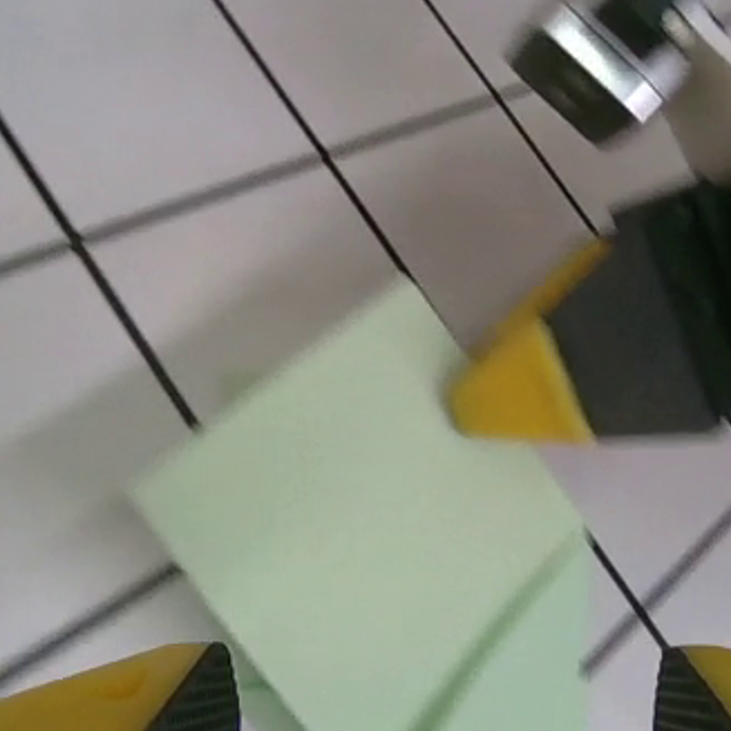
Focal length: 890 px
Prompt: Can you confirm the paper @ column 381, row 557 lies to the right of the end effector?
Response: Nope

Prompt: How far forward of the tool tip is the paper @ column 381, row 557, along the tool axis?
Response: 112 millimetres

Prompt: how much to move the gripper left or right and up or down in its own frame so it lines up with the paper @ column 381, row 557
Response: 16 millimetres left, then 73 millimetres down

